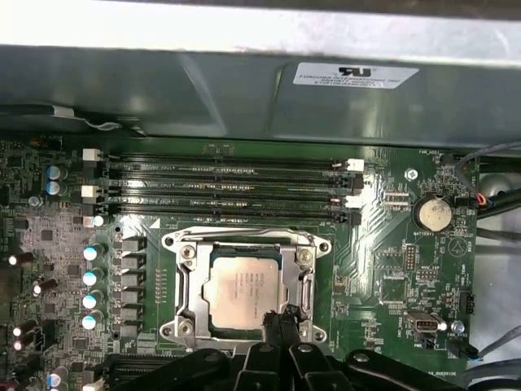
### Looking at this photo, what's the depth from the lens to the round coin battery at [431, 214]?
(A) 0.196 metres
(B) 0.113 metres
A

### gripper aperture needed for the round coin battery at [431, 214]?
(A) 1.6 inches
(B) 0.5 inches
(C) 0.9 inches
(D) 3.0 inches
C

